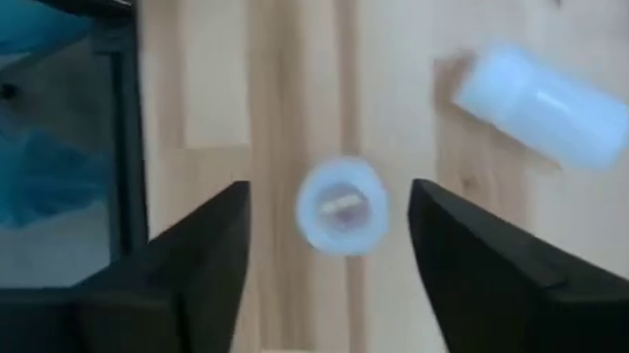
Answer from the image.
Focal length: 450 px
Teleop here, how wide is the small bottle at <568, 120> so I can set the jaws (metres)? A rough figure will do. Digits only.
0.03
In the real world, how long is the small bottle at <568, 120> (metres)? A rough figure will do. Digits only.
0.06
Depth reading at the small bottle at <568, 120> (metres)? A rough figure will do. Digits only.
0.17
